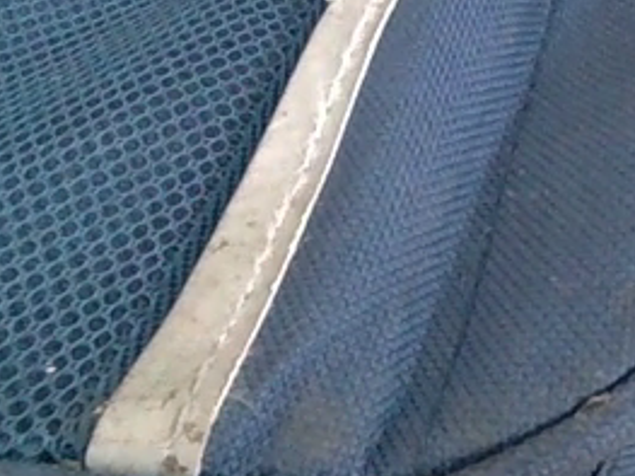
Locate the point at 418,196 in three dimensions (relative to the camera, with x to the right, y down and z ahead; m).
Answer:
(0.010, -0.004, 0.090)

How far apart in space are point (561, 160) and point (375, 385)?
3.3 centimetres

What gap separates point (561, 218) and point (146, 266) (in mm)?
39

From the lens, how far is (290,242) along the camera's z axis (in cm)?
8.5

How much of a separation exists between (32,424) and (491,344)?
0.04 metres

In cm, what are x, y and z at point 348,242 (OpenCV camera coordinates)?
(0.3, 0.0, 8.6)

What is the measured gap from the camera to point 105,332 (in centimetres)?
8.3

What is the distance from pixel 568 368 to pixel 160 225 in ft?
0.13

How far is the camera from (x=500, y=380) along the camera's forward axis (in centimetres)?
7.9

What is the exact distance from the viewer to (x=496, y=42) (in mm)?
106

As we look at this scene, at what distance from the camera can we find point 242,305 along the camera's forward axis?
0.268 ft

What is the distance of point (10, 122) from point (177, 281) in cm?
2.7

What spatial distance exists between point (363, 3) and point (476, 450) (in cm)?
5.2

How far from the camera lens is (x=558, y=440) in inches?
2.96

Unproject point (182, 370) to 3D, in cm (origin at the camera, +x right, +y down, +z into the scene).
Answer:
(-1.1, 1.1, 7.9)

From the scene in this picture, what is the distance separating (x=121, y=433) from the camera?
0.251ft

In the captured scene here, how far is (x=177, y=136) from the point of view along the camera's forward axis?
0.311 feet

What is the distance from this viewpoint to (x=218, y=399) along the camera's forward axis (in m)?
0.08
